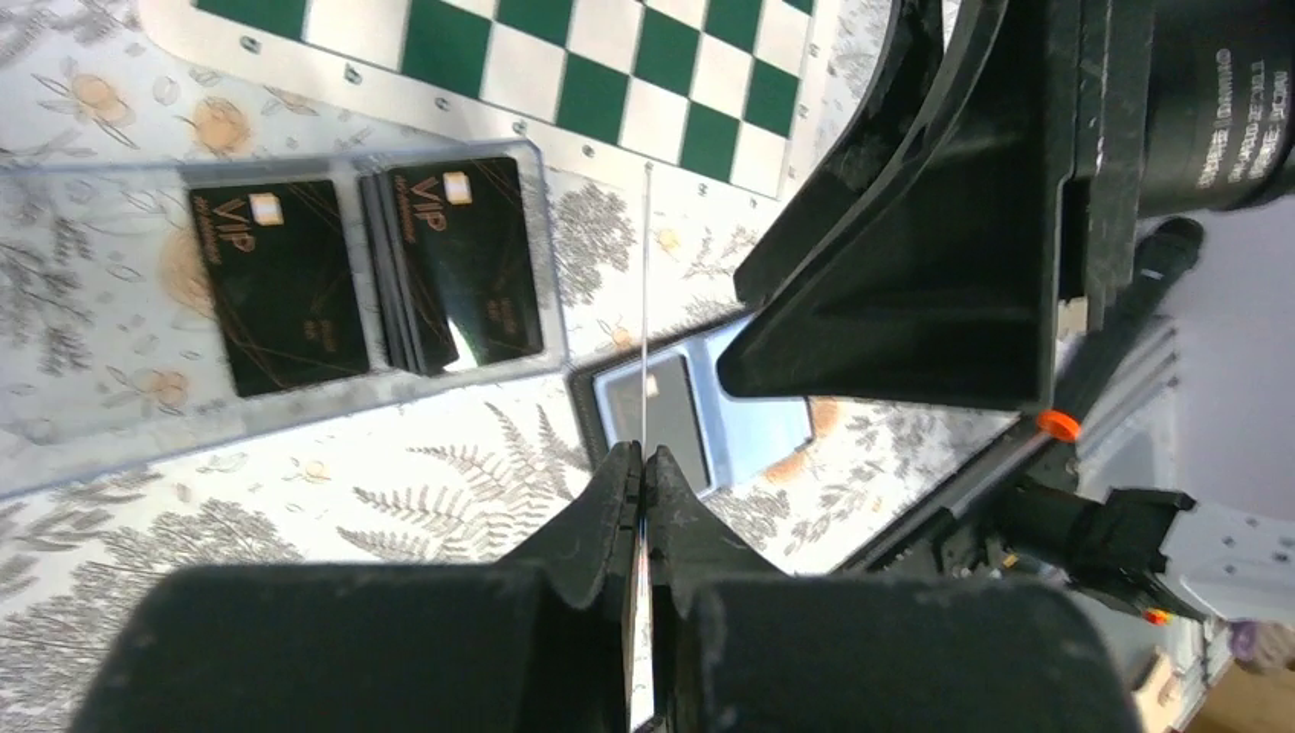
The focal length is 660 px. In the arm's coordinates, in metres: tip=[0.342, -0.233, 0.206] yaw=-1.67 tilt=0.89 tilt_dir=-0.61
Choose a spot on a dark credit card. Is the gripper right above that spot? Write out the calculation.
Dark credit card: pixel (272, 240)
Where the gripper would land: (460, 379)
Gap right in the picture ≈ -0.065 m
Gap up in the picture ≈ 0.057 m
Picture right, in the arm's axes = (cos(yaw), sin(yaw)) = (cos(-1.67), sin(-1.67)) = (-0.099, -0.995)
Picture up, in the arm's axes = (-sin(yaw), cos(yaw)) = (0.995, -0.099)
Move = gap right × picture right + gap up × picture up = -0.065 × (-0.099, -0.995) + 0.057 × (0.995, -0.099) = (0.063, 0.059) m
Target = tip + move = (0.342, -0.233) + (0.063, 0.059) = (0.405, -0.174) m
Distance to move = √(0.063² + 0.059²) = 0.086 m
Lined up (within 0.02 m)? 0.086 ≥ 0.02, so no
